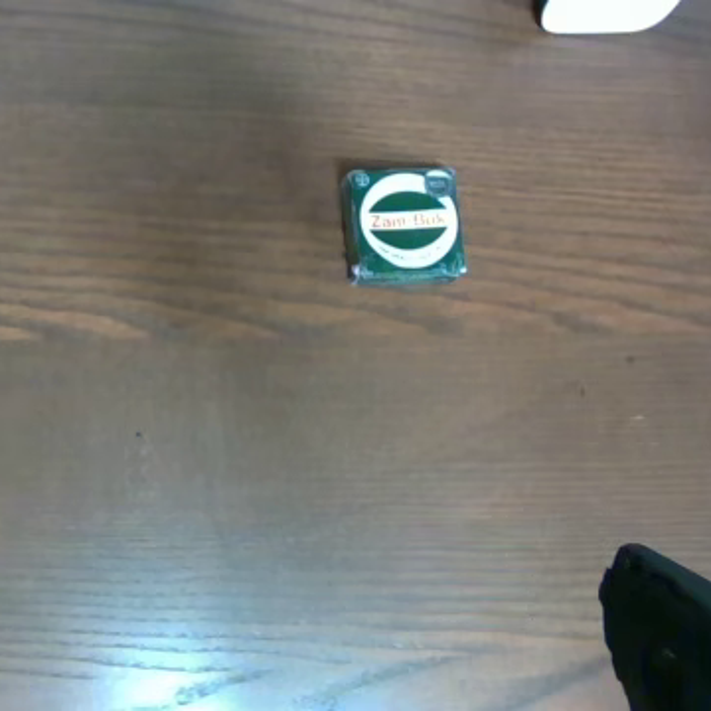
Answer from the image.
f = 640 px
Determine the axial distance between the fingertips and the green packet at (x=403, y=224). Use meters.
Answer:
0.288m in the pointing direction.
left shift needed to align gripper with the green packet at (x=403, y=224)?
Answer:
No.
